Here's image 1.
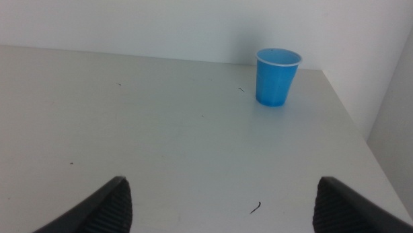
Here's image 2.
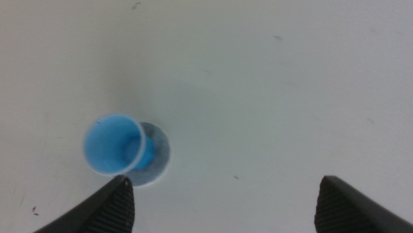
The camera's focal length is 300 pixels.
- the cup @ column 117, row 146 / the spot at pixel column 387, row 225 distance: 35.4 centimetres.
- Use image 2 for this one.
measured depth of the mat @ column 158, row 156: 41.4 centimetres.
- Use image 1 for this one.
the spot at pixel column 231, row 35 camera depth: 60.6 centimetres.
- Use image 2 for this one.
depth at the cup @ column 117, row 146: 39.4 centimetres.
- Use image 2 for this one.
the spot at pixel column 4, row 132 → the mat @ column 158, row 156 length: 24.6 centimetres.
